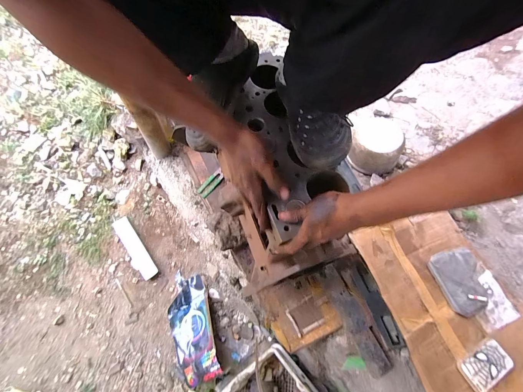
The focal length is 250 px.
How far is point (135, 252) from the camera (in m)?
1.369
